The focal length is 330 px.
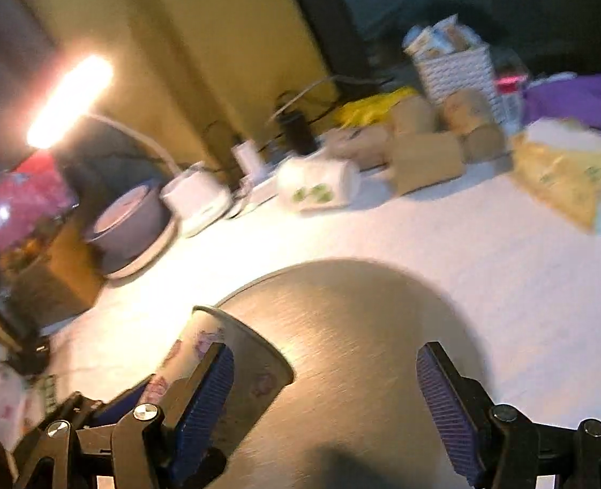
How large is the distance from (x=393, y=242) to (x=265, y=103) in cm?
31.7

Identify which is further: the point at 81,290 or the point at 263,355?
the point at 81,290

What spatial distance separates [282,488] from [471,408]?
0.173 meters

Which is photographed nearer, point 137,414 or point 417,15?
point 137,414

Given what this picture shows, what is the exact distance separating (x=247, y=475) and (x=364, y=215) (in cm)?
28.7

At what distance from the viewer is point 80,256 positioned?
50.1 centimetres

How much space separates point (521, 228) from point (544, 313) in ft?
0.308

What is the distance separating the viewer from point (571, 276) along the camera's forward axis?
7.57 inches

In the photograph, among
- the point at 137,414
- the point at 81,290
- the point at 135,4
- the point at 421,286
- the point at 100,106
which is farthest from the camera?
the point at 81,290

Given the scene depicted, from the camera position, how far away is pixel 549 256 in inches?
8.47

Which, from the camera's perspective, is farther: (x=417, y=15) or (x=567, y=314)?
(x=417, y=15)

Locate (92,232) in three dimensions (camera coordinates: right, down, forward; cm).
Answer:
(-36.6, -2.4, 49.7)

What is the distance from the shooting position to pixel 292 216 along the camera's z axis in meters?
0.435

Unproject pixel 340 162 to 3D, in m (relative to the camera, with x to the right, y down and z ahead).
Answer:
(0.046, -0.096, 0.375)

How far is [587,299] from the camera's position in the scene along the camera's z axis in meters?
0.172

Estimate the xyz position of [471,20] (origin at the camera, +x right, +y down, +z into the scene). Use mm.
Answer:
(317, -440, 466)

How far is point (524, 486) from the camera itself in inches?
1.62

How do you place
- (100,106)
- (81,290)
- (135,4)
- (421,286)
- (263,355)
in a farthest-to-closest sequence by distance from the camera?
(81,290)
(100,106)
(135,4)
(421,286)
(263,355)

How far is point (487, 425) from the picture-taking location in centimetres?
6.3

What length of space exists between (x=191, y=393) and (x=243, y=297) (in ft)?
0.871

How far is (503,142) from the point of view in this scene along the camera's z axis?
319mm

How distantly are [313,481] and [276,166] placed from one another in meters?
0.438

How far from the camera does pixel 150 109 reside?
17.99 inches
